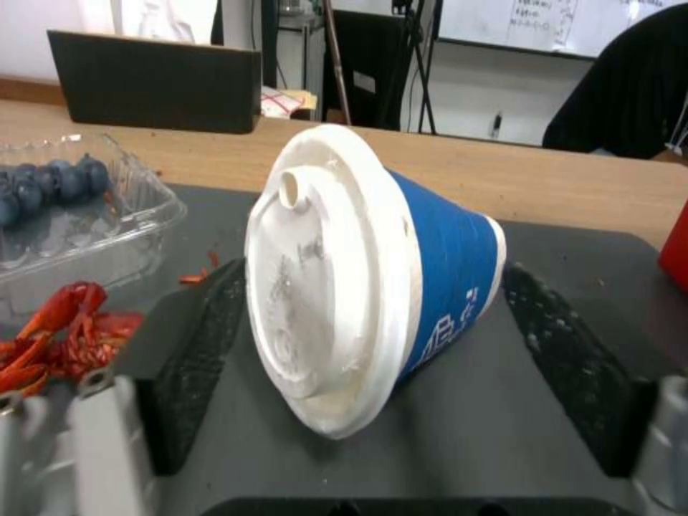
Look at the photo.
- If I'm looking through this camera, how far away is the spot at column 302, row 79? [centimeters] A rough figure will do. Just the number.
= 153
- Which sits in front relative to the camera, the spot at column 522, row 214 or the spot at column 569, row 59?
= spot at column 522, row 214
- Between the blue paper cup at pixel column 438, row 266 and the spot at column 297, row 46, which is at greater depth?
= spot at column 297, row 46
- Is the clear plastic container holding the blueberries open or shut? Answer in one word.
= Open
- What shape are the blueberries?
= The blueberries are round.
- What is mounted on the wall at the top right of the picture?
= It is a whiteboard with writing on it.
